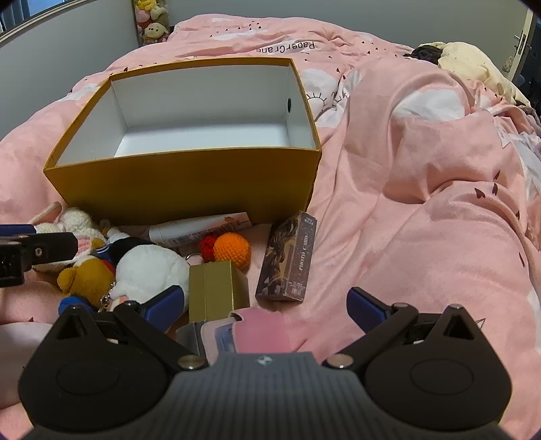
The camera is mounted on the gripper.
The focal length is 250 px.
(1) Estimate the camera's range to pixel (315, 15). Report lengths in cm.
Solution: Somewhere near 134.7 centimetres.
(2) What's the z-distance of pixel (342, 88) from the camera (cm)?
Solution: About 44.6 centimetres.
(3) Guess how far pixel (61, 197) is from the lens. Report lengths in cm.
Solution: About 24.5 centimetres from the camera.
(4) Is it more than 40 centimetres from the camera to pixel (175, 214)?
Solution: No.
